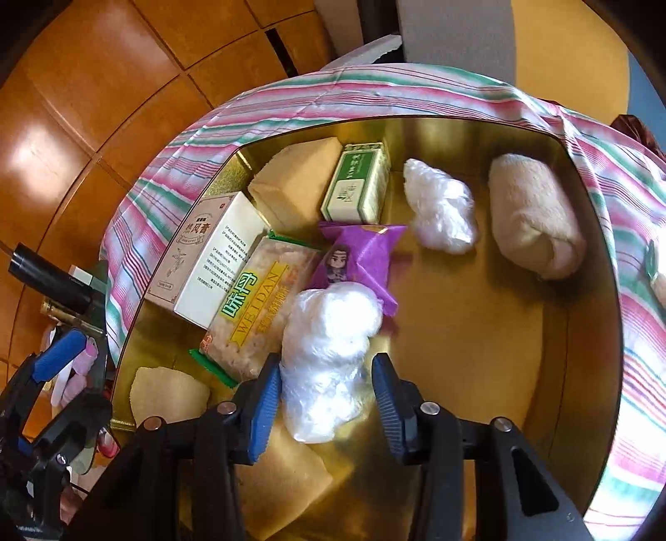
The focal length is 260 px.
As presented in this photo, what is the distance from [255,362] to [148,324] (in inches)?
3.98

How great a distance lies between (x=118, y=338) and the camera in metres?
0.24

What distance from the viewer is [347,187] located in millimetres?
158

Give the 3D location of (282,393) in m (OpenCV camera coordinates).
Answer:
(-0.020, 0.047, 0.108)

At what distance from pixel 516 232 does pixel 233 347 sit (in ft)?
0.56

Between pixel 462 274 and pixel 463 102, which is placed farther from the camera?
pixel 463 102

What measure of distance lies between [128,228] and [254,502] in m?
0.52

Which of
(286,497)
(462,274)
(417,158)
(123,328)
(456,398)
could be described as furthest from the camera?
(123,328)

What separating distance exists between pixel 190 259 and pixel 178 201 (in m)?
0.24

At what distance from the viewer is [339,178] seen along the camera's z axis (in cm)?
16.5

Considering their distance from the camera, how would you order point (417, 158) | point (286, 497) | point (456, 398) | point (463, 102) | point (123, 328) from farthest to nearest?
point (123, 328), point (463, 102), point (417, 158), point (456, 398), point (286, 497)

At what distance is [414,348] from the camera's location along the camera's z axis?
0.435 feet

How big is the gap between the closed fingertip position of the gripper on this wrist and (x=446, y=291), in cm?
7.8

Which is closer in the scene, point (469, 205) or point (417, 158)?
point (469, 205)

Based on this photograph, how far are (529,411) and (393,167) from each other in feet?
0.65

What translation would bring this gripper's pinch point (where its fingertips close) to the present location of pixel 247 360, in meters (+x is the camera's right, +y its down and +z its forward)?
(-0.047, 0.004, 0.009)

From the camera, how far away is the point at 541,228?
0.296 feet

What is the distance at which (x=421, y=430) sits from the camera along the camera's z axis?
0.226 feet

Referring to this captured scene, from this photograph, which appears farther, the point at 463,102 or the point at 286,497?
the point at 463,102

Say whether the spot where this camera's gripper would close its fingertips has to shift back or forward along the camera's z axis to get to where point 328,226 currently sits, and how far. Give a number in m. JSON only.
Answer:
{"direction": "forward", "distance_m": 0.031}

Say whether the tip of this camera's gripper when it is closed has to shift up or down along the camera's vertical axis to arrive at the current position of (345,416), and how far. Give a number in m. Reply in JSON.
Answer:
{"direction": "down", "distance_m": 0.019}

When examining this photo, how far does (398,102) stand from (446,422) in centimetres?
32.8

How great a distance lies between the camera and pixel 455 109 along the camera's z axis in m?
0.21

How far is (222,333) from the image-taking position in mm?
150

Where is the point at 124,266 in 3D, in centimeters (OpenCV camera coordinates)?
(-29.2, -3.6, 28.2)

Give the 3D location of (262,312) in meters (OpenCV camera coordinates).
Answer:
(-0.038, 0.013, 0.148)

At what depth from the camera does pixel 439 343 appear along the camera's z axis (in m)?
0.13
